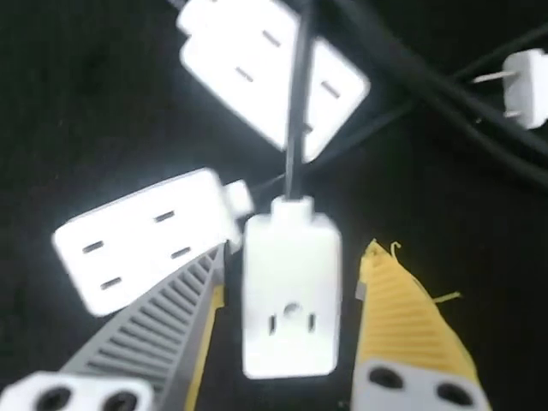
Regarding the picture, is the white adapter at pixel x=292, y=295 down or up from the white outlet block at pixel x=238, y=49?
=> down
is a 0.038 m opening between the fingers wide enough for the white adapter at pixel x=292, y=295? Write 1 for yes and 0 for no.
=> 1
